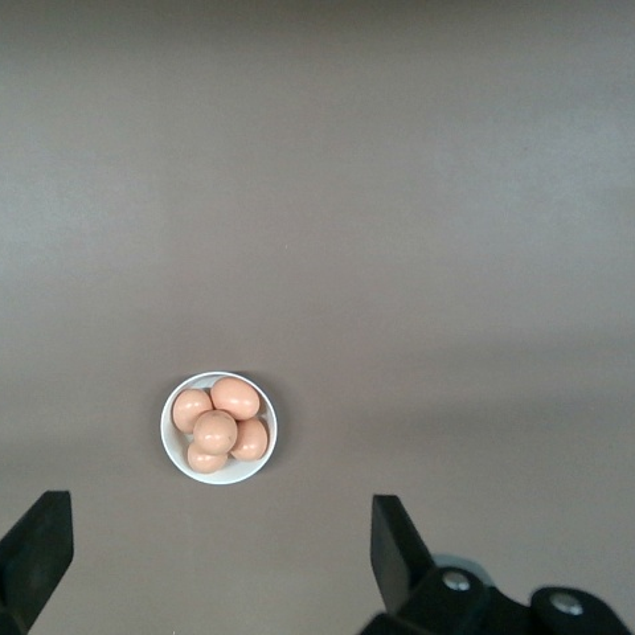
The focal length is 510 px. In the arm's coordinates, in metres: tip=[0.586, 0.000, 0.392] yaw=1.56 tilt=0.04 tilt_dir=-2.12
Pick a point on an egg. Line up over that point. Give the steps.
Egg: at (234, 396)
Where the gripper would land: (259, 340)
Offset right in the picture ≈ -0.024 m
Offset up in the picture ≈ -0.048 m
Picture right, in the arm's axes = (cos(yaw), sin(yaw)) = (cos(1.56), sin(1.56)) = (0.011, 1.000)
Picture up, in the arm's axes = (-sin(yaw), cos(yaw)) = (-1.000, 0.011)
Move = offset right × picture right + offset up × picture up = -0.024 × (0.011, 1.000) + (-0.048) × (-1.000, 0.011) = (0.048, -0.025) m
Goal = tip + move = (0.586, 0.000) + (0.048, -0.025) = (0.634, -0.025) m
Length of the move = √(0.048² + (-0.025)²) = 0.054 m
Lined up to begin with (within 0.02 m)? 0.054 ≥ 0.02, so no
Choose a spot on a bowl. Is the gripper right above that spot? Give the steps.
Bowl: at (237, 470)
Where the gripper would land: (259, 340)
Offset right in the picture ≈ -0.024 m
Offset up in the picture ≈ -0.130 m
Picture right, in the arm's axes = (cos(yaw), sin(yaw)) = (cos(1.56), sin(1.56)) = (0.011, 1.000)
Picture up, in the arm's axes = (-sin(yaw), cos(yaw)) = (-1.000, 0.011)
Move = offset right × picture right + offset up × picture up = -0.024 × (0.011, 1.000) + (-0.130) × (-1.000, 0.011) = (0.130, -0.025) m
Goal = tip + move = (0.586, 0.000) + (0.130, -0.025) = (0.716, -0.025) m
Length of the move = √(0.130² + (-0.025)²) = 0.132 m
Lined up (within 0.02 m)? 0.132 ≥ 0.02, so no
